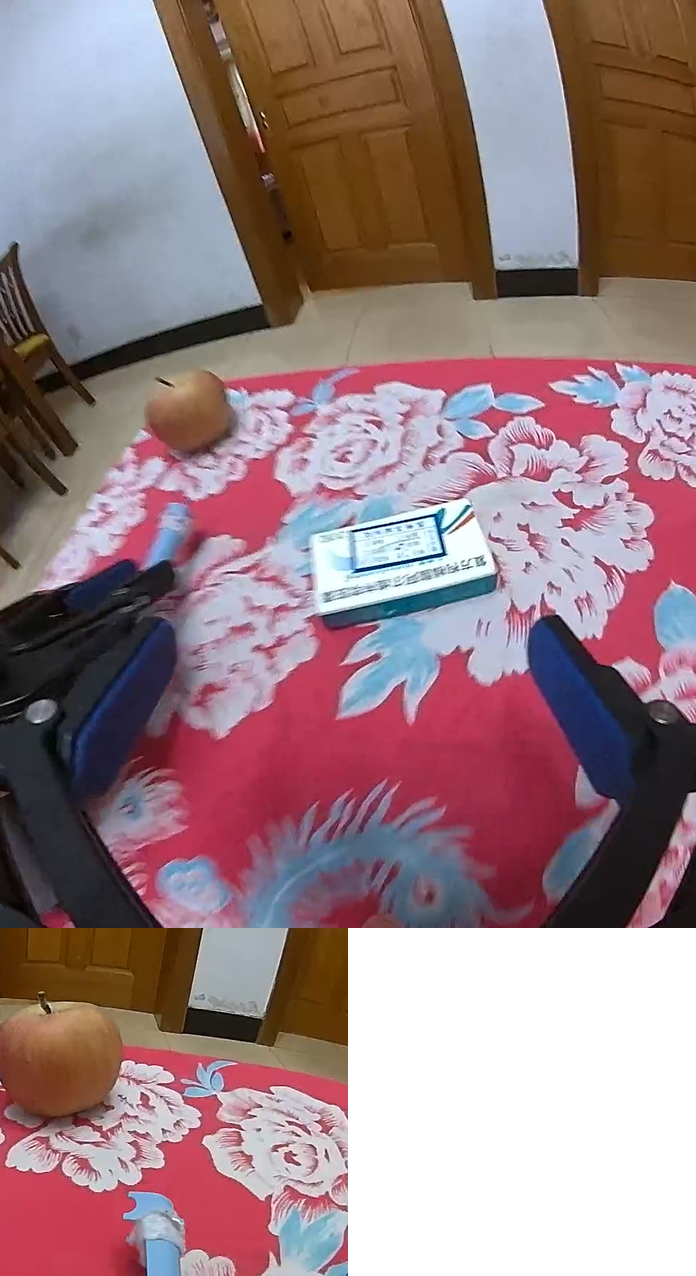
[request] From this vantage point, how far off is the spot at (297, 1067)?
[reply] 5.9 feet
[request] Determine whether the red flowered tablecloth @ (42, 1227) is located at a distance greater than 0.26 feet from the camera. Yes or no?
[reply] yes
[request] Which lies at the greater depth: the spot at (13, 951) or the apple @ (58, 1061)?
[reply] the spot at (13, 951)
[request] Estimate the distance that separates the spot at (13, 999) and the red flowered tablecloth @ (42, 1227).
[reply] 6.5 feet
[request] Could you work out the distance between the spot at (297, 1067) and the apple @ (58, 1061)?
[reply] 5.6 feet
[request] What's the straight distance from the spot at (13, 951) over to the spot at (28, 1269)?
[reply] 6.4 feet
[request] Given the spot at (13, 999) and the spot at (28, 1269), return the one closer to the camera.
[reply] the spot at (28, 1269)
[request] How much distance separates the camera from the spot at (271, 1053)?
[reply] 6.1 feet
